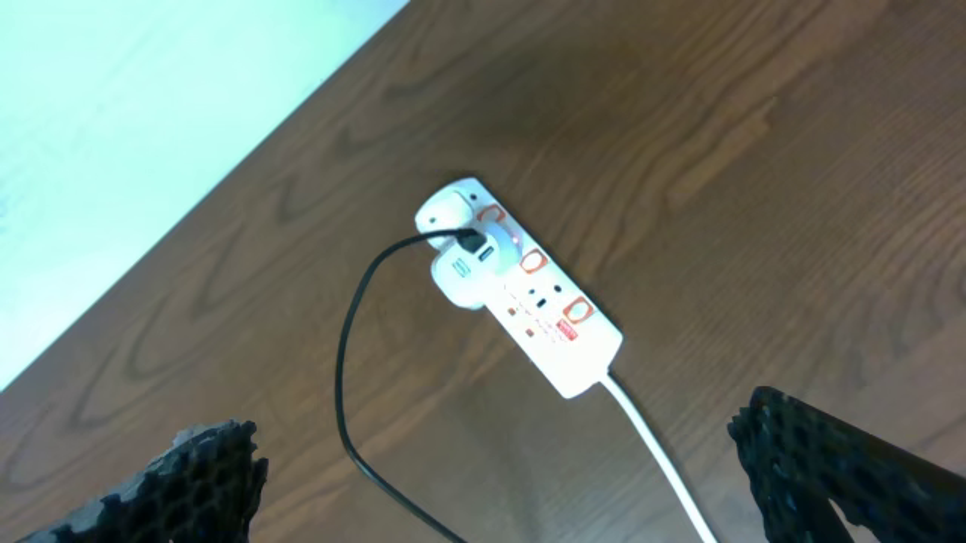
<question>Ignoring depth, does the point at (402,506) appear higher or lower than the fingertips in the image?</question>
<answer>Lower.</answer>
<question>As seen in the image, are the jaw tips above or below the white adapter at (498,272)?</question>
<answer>Below.</answer>
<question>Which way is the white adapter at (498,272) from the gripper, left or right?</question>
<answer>Right.</answer>
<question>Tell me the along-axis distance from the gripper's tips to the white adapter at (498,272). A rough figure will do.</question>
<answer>Roughly 11 inches.</answer>
